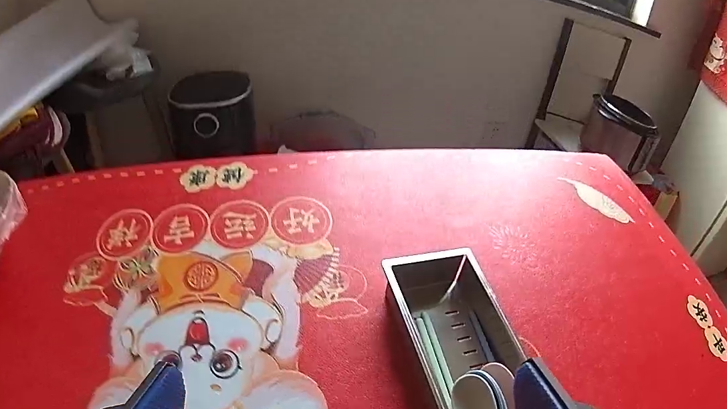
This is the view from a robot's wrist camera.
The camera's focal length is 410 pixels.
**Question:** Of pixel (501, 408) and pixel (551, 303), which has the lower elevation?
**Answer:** pixel (551, 303)

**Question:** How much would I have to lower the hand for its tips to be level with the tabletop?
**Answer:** about 8.3 inches

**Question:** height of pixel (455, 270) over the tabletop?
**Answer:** about 0.7 inches

